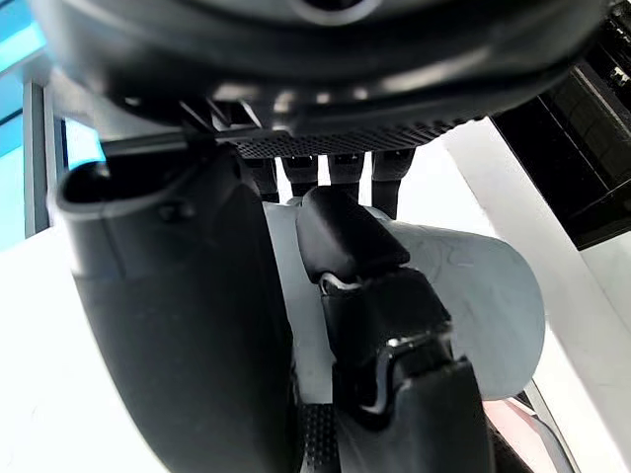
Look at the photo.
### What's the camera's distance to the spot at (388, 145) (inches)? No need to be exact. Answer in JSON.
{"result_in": 3}

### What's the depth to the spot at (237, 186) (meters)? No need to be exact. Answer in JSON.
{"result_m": 0.06}

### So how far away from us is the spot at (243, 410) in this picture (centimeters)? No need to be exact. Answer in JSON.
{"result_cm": 6}

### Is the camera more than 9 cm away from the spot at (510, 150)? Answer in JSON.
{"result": true}

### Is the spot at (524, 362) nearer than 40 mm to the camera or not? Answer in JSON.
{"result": false}

